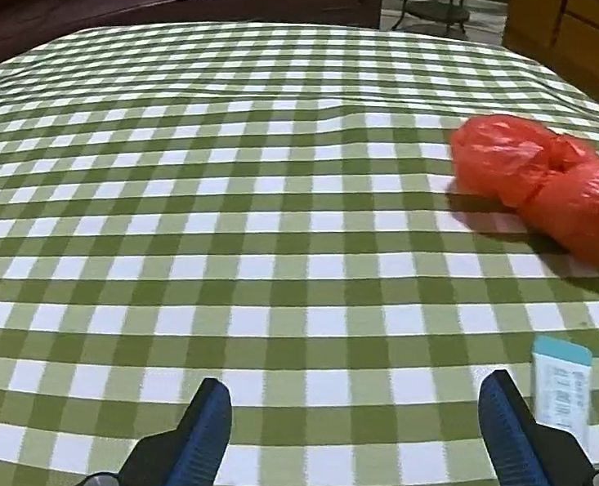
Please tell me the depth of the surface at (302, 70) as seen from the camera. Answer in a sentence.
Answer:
The surface at (302, 70) sits about 39.3 cm away.
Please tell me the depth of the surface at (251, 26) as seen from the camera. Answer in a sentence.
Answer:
The surface at (251, 26) sits about 48.9 cm away.
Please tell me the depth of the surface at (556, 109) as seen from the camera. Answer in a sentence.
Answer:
The surface at (556, 109) sits about 32.5 cm away.
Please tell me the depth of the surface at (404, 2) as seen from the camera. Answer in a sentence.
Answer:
The surface at (404, 2) sits about 205.9 cm away.
